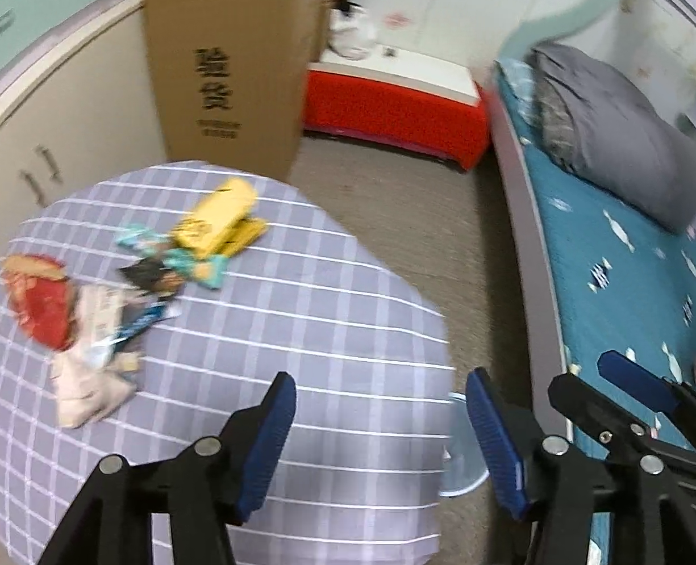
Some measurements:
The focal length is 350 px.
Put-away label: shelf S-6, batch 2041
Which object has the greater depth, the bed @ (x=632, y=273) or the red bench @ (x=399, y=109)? The red bench.
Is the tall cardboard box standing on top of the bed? No, the cardboard box is not on the bed.
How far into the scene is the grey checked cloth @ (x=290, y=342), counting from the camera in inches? Roughly 12.2 in.
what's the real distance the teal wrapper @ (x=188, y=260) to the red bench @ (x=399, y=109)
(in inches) Roughly 47.0 in.
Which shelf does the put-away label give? Shelf S-6
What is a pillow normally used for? It is normally used to support the head while resting or sleeping.
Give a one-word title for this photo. Bedroom
